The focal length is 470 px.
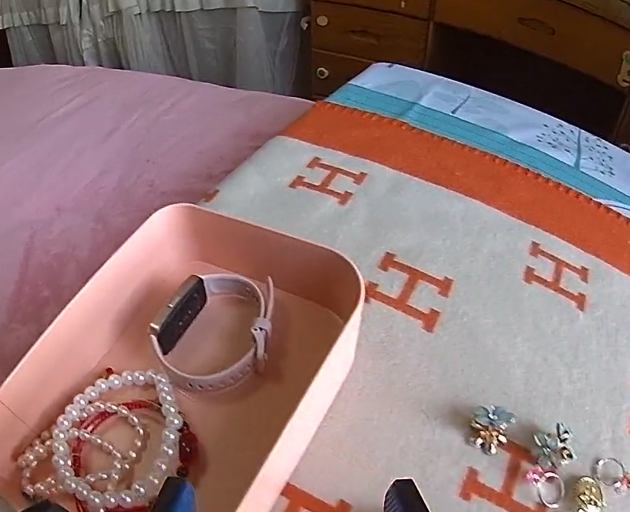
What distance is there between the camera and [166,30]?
1.360 meters

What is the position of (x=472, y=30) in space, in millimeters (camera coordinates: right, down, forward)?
(375, -570, 1003)

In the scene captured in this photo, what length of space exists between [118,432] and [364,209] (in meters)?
0.212

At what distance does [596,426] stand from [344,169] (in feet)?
0.816

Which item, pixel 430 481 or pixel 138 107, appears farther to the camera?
pixel 138 107

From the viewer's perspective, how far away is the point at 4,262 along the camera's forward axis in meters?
0.489

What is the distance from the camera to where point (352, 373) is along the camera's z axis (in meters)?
0.230

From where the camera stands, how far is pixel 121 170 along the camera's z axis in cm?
60.2

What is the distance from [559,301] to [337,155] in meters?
0.199

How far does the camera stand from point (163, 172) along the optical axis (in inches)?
23.14

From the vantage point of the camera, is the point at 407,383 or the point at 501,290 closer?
the point at 407,383

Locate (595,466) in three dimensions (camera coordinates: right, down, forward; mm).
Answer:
(146, 97, 190)

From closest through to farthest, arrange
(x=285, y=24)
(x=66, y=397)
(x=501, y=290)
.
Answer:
(x=66, y=397) → (x=501, y=290) → (x=285, y=24)

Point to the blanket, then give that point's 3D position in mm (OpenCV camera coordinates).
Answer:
(613,327), at (191, 33, 254)

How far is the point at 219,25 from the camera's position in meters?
1.255

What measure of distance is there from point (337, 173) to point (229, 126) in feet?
1.168

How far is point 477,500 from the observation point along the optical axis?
182 millimetres

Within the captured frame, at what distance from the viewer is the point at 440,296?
0.267 meters
